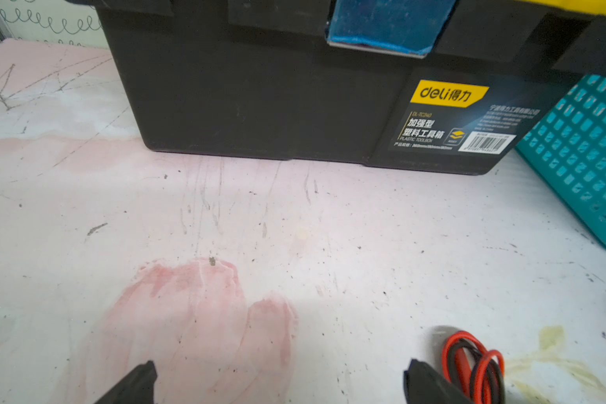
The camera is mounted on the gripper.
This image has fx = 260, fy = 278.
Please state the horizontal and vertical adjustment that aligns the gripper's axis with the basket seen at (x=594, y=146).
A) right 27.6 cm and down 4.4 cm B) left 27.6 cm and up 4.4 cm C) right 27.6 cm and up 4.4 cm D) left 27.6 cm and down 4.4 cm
C)

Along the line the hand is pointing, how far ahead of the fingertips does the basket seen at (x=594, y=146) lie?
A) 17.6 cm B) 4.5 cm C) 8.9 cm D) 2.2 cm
A)

